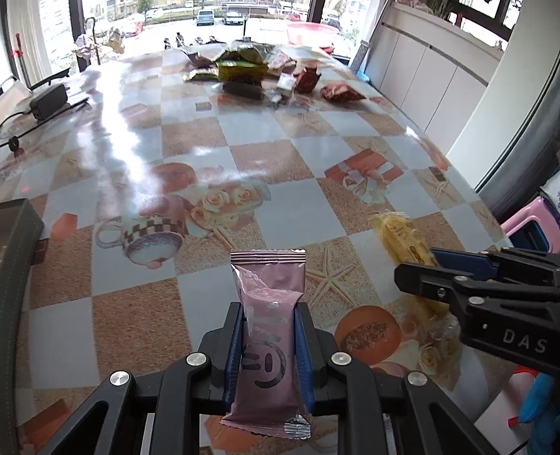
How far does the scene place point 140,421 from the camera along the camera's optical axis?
5.3cm

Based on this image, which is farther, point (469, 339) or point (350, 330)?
point (350, 330)

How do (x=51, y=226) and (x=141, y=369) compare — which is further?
(x=51, y=226)

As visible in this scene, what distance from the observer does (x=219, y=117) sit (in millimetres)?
270

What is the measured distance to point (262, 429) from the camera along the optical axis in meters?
0.078

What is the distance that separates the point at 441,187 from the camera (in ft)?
0.864

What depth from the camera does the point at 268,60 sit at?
0.396m

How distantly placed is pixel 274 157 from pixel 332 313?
0.499 feet

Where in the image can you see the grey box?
[10,292]

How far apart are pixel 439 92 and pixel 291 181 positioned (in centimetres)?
156.5

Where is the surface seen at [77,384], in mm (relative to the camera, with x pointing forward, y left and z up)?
(97, 125, -94)

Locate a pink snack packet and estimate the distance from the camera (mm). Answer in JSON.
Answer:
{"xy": [268, 337], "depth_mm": 99}

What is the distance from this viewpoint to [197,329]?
0.450 feet

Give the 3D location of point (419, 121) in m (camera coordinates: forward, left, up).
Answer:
(1.403, -0.923, 0.711)

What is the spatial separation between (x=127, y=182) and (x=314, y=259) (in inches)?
6.75

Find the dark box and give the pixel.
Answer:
(12, 263)

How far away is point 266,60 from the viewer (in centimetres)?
39.6

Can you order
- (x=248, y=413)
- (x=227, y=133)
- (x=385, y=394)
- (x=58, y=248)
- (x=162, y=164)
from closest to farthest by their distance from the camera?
1. (x=385, y=394)
2. (x=248, y=413)
3. (x=58, y=248)
4. (x=162, y=164)
5. (x=227, y=133)

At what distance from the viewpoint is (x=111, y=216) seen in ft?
0.565

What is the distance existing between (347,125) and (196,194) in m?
0.212
